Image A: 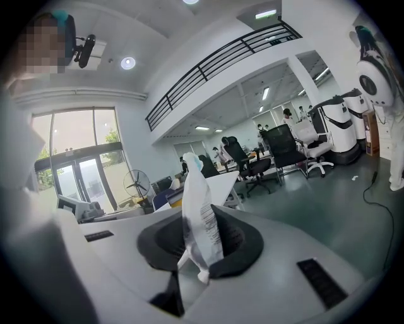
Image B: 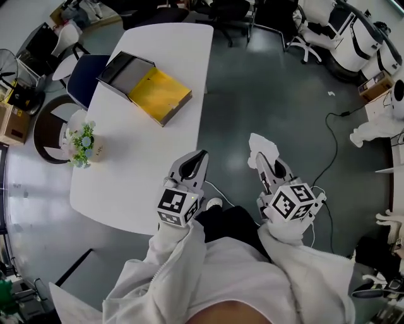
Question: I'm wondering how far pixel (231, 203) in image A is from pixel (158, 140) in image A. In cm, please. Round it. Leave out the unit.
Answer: 367

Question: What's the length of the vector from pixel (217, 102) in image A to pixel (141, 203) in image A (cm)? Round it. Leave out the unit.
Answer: 418

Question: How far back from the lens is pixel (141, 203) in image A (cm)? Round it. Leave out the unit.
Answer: 254

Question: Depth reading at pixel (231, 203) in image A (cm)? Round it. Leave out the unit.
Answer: 95

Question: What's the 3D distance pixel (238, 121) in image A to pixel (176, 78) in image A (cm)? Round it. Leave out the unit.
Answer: 441

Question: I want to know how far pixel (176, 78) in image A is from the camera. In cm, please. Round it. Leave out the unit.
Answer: 272

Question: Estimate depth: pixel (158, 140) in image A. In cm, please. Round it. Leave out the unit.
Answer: 368

